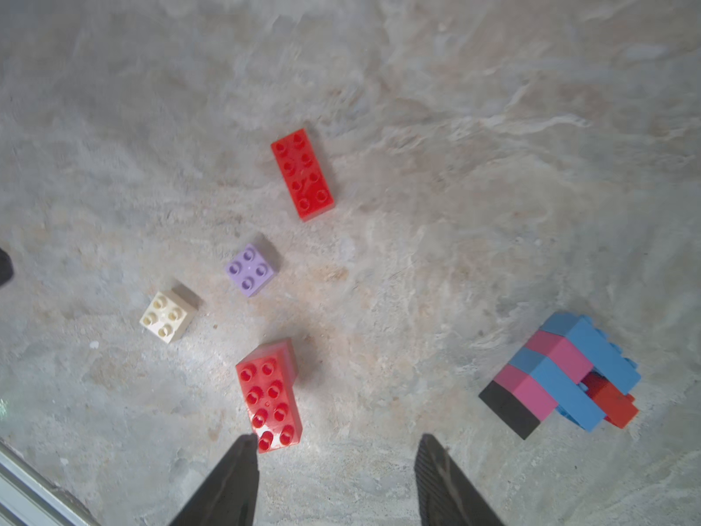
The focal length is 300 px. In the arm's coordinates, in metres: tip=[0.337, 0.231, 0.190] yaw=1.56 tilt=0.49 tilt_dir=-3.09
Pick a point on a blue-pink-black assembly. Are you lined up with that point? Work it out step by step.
Blue-pink-black assembly: at (562, 374)
Going straight down, the gripper lands at: (341, 343)
Offset right in the image: about 0.174 m
Offset up in the image: about -0.014 m
Image right, in the arm's axes = (cos(yaw), sin(yaw)) = (cos(1.56), sin(1.56)) = (0.011, 1.000)
Image up, in the arm's axes = (-sin(yaw), cos(yaw)) = (-1.000, 0.011)
Move = offset right * image right + offset up * image up = 0.174 * (0.011, 1.000) + (-0.014) * (-1.000, 0.011) = (0.016, 0.174) m
New position = tip + move = (0.337, 0.231) + (0.016, 0.174) = (0.353, 0.405) m
Length of the move = sqrt(0.016^2 + 0.174^2) = 0.175 m
Lined up (within 0.02 m)? 0.175 >= 0.02, so no
